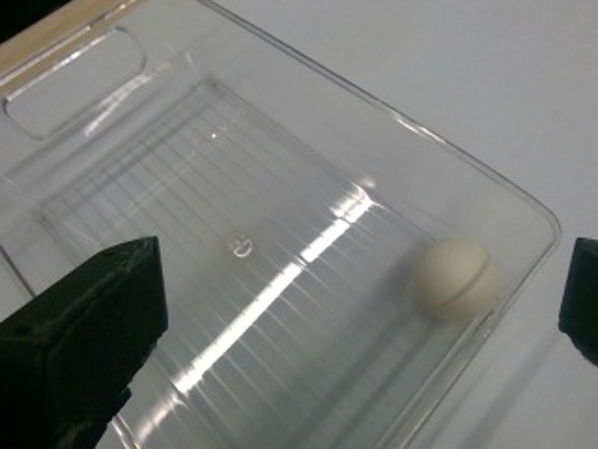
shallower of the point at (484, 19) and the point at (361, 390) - the point at (361, 390)
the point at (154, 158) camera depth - 292 mm
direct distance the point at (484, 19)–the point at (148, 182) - 282 mm
